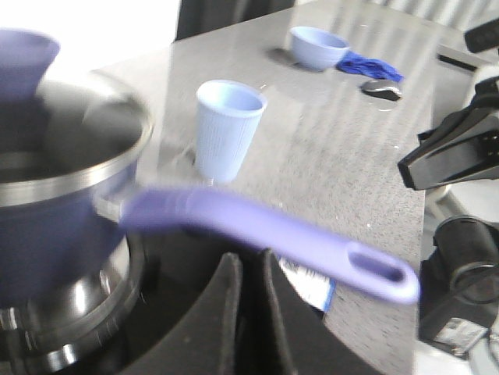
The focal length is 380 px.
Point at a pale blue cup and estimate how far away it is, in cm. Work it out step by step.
Position in the image: (219, 134)
Endpoints: (200, 173), (238, 82)
Size in pixels = √((238 - 200)² + (173 - 82)²) = 99 px
Physical size ≈ 12.5 cm
Depth = focal length · physical size / size in pixels = 380 · 12.5 / 99 = 48.0 cm
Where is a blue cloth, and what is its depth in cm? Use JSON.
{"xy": [355, 64], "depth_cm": 102.7}
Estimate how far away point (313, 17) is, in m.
1.557
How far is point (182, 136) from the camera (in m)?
0.566
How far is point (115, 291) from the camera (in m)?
0.321
